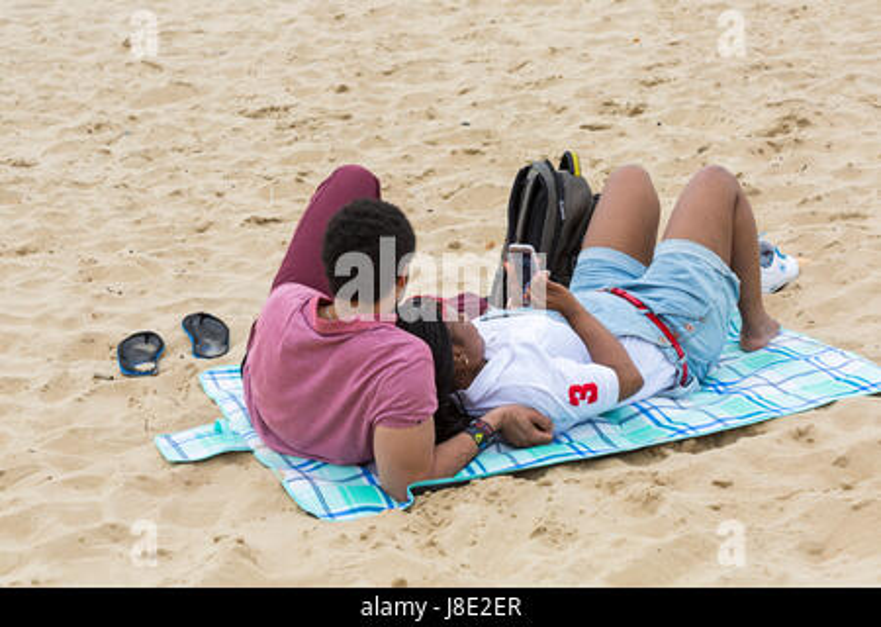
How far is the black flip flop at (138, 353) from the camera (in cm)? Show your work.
Edge pixels: (116, 349), (165, 349)
True size across the line of sight ~ 19.8 cm
Apparent size = 165 - 116 = 49 px
Focal length ~ 1970 px
Depth = focal length * true size / apparent size = 1970 * 19.8 / 49 = 796.0 cm
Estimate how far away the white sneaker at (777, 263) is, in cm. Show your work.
Edge pixels: (765, 240), (765, 293)
True size across the line of sight ~ 22.2 cm
Apparent size = 293 - 240 = 53 px
Depth = focal length * true size / apparent size = 1970 * 22.2 / 53 = 825.2 cm
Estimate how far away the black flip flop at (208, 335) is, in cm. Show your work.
Edge pixels: (183, 331), (229, 331)
True size across the line of sight ~ 19.6 cm
Apparent size = 229 - 183 = 46 px
Depth = focal length * true size / apparent size = 1970 * 19.6 / 46 = 839.4 cm
